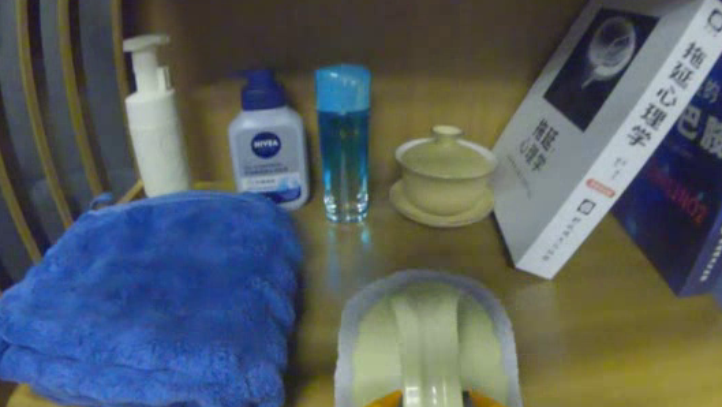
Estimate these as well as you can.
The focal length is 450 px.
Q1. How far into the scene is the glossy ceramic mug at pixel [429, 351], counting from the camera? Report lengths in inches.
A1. 5.2 inches

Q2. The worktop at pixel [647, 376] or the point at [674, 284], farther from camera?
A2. The point at [674, 284]

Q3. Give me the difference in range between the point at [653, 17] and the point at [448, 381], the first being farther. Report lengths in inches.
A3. 3.9 inches

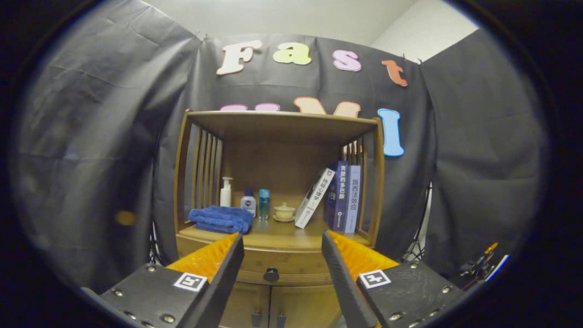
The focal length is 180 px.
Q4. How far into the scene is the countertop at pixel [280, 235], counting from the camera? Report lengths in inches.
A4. 19.5 inches

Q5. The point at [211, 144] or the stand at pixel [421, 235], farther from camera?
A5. The stand at pixel [421, 235]

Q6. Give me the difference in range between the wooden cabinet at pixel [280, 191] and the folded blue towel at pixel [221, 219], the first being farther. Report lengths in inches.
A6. 11.9 inches

